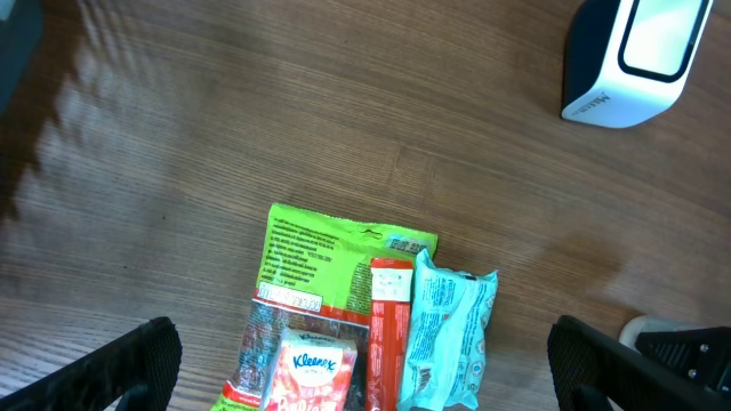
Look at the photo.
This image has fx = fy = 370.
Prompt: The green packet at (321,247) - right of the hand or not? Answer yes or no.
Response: No

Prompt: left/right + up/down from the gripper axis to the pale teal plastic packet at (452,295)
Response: To center the pale teal plastic packet at (452,295) on the tool axis, the gripper moves 0.068 m to the right and 0.117 m down.

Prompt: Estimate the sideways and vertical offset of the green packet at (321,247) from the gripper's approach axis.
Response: In the end effector's frame, pointing the fingers straight at the green packet at (321,247) calls for a shift of 0.034 m to the left and 0.082 m down.

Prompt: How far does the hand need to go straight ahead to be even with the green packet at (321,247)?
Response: The approach depth from the fingertips to the green packet at (321,247) is about 0.172 m.

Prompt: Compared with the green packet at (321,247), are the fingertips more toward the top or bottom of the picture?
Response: The fingertips are nearer the bottom of the picture than the green packet at (321,247).

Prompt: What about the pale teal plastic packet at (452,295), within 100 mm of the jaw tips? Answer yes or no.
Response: No

